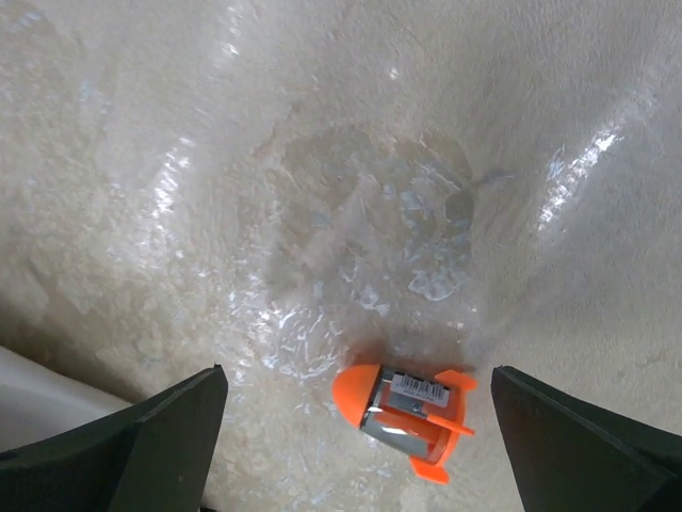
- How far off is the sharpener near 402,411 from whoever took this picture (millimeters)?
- 159 mm
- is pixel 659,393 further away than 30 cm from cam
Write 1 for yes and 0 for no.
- 0
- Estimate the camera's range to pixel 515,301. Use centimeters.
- 15.9 cm
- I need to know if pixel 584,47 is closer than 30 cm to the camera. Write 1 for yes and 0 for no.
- 1
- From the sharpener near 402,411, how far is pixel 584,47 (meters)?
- 0.126 m
